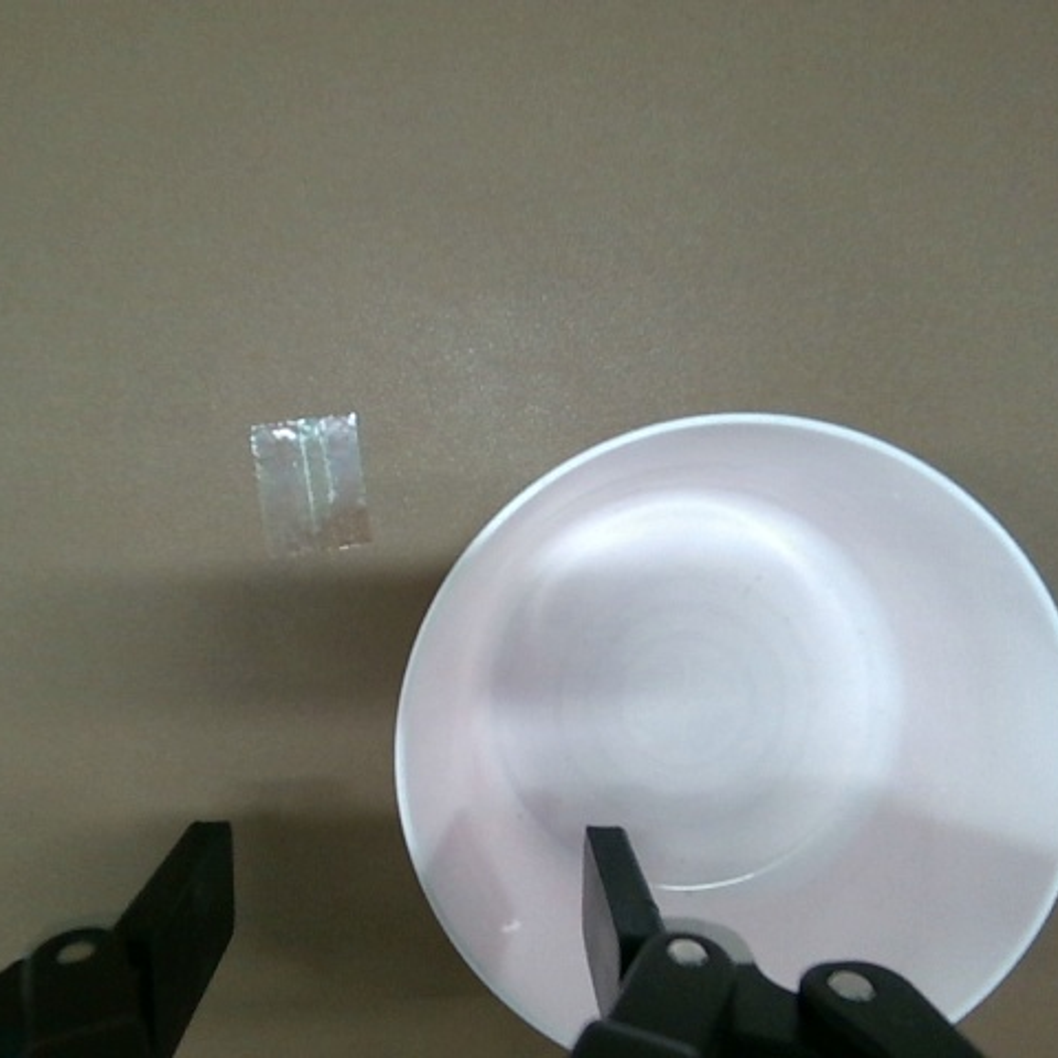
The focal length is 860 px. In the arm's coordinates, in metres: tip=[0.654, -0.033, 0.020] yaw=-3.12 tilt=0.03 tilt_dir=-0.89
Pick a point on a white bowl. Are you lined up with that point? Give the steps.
White bowl: at (746, 640)
Going straight down, the gripper lands at: (418, 807)
Error right in the picture ≈ 0.074 m
Error up in the picture ≈ 0.036 m
Picture right, in the arm's axes = (cos(yaw), sin(yaw)) = (cos(-3.12), sin(-3.12)) = (-1.000, -0.022)
Picture up, in the arm's axes = (-sin(yaw), cos(yaw)) = (0.022, -1.000)
Move = error right × picture right + error up × picture up = 0.074 × (-1.000, -0.022) + 0.036 × (0.022, -1.000) = (-0.073, -0.038) m
Goal = tip + move = (0.654, -0.033) + (-0.073, -0.038) = (0.581, -0.071) m
Distance to move = √((-0.073)² + (-0.038)²) = 0.082 m
Lined up (within 0.02 m)? 0.082 ≥ 0.02, so no
